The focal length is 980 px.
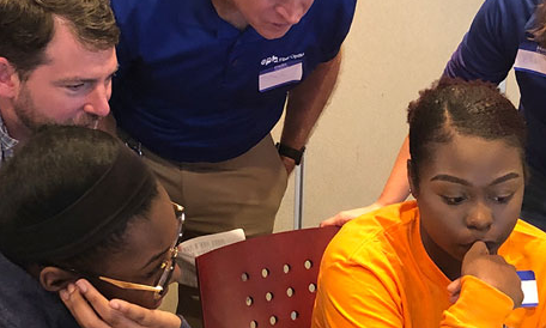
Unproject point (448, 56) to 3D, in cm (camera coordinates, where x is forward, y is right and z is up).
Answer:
(352, 62, 38)

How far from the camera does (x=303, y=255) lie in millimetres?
1984

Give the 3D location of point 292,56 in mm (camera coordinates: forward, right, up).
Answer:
(2321, 46, 252)

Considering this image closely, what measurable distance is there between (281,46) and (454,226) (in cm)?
84

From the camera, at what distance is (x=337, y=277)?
1.58 meters

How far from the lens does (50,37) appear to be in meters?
1.72

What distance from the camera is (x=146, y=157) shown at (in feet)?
7.94

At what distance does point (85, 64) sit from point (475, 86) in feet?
2.24

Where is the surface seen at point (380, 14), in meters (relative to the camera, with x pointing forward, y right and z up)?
(3.34, 0.36, 0.50)

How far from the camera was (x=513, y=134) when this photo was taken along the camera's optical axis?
5.16 ft

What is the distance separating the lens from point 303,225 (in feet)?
11.2

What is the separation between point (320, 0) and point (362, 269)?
0.93m

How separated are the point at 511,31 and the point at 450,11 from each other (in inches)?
51.2

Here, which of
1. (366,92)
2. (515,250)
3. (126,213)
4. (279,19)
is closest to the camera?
(126,213)

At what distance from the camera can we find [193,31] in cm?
217

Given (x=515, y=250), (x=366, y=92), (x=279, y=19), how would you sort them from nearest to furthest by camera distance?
(x=515, y=250) → (x=279, y=19) → (x=366, y=92)

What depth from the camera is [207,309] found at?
6.04ft

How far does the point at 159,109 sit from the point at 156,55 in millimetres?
166

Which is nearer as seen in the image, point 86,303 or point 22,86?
point 86,303

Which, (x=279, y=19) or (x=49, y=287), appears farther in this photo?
(x=279, y=19)

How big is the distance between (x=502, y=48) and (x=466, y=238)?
83cm

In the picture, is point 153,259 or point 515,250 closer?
point 153,259

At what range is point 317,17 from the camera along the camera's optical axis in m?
2.34
